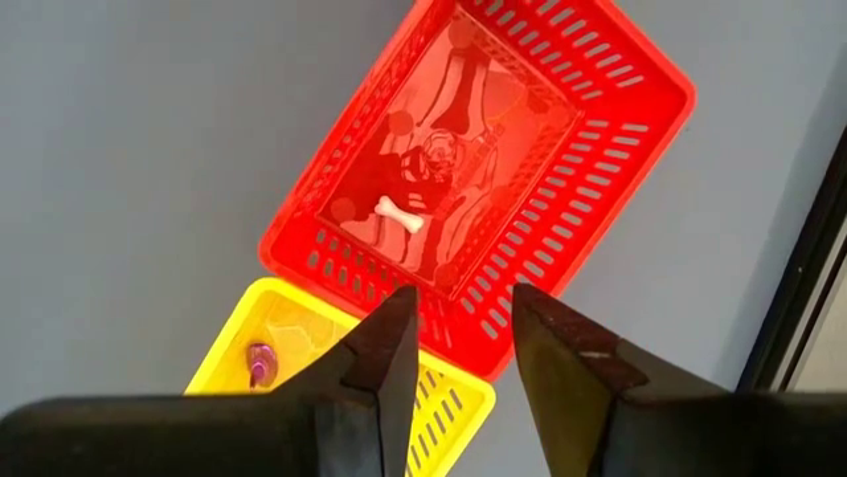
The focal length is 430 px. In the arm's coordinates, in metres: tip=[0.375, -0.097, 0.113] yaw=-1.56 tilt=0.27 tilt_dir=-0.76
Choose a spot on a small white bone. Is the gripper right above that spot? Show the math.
Small white bone: pixel (399, 216)
Spot straight below the gripper: (401, 237)
Gap right in the image ≈ -0.002 m
Gap up in the image ≈ 0.012 m
Image right, in the arm's axes = (cos(yaw), sin(yaw)) = (cos(-1.56), sin(-1.56)) = (0.011, -1.000)
Image up, in the arm's axes = (-sin(yaw), cos(yaw)) = (1.000, 0.011)
Move = gap right * image right + gap up * image up = -0.002 * (0.011, -1.000) + 0.012 * (1.000, 0.011) = (0.012, 0.002) m
Target = tip + move = (0.375, -0.097) + (0.012, 0.002) = (0.387, -0.095) m
Distance to move = sqrt(0.012^2 + 0.002^2) = 0.012 m
Lined up (within 0.02 m)? 0.012 < 0.02, so yes
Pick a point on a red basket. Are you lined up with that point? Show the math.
Red basket: pixel (483, 172)
Spot straight below the gripper: (401, 237)
Gap right in the image ≈ 0.042 m
Gap up in the image ≈ 0.034 m
Image right, in the arm's axes = (cos(yaw), sin(yaw)) = (cos(-1.56), sin(-1.56)) = (0.011, -1.000)
Image up, in the arm's axes = (-sin(yaw), cos(yaw)) = (1.000, 0.011)
Move = gap right * image right + gap up * image up = 0.042 * (0.011, -1.000) + 0.034 * (1.000, 0.011) = (0.034, -0.042) m
Target = tip + move = (0.375, -0.097) + (0.034, -0.042) = (0.409, -0.139) m
Distance to move = sqrt(0.034^2 + (-0.042)^2) = 0.054 m
Lined up (within 0.02 m)? 0.054 >= 0.02, so no
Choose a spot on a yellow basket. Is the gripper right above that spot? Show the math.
Yellow basket: pixel (298, 334)
Spot straight below the gripper: (401, 237)
Gap right in the image ≈ -0.053 m
Gap up in the image ≈ -0.048 m
Image right, in the arm's axes = (cos(yaw), sin(yaw)) = (cos(-1.56), sin(-1.56)) = (0.011, -1.000)
Image up, in the arm's axes = (-sin(yaw), cos(yaw)) = (1.000, 0.011)
Move = gap right * image right + gap up * image up = -0.053 * (0.011, -1.000) + (-0.048) * (1.000, 0.011) = (-0.049, 0.052) m
Target = tip + move = (0.375, -0.097) + (-0.049, 0.052) = (0.326, -0.045) m
Distance to move = sqrt((-0.049)^2 + 0.052^2) = 0.071 m
Lined up (within 0.02 m)? 0.071 >= 0.02, so no
